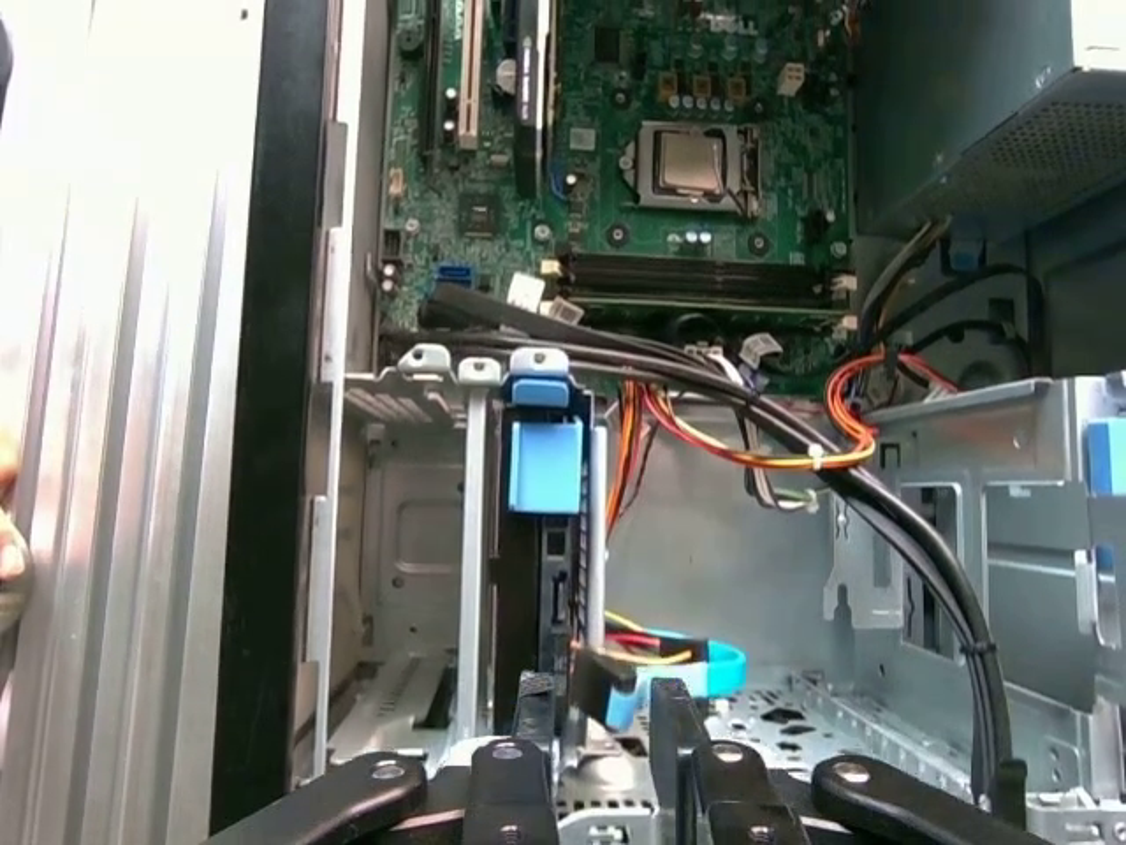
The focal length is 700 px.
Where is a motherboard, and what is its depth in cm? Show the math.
Position in the image: (639, 157)
Endpoints: (386, 197), (850, 197)
Apparent size = 850 - 386 = 464 px
Actual size ≈ 24.3 cm
Distance from the camera = focal length · actual size / apparent size = 700 · 24.3 / 464 = 36.7 cm
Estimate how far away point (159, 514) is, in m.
0.35
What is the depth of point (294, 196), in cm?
18.9
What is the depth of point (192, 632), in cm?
34.3
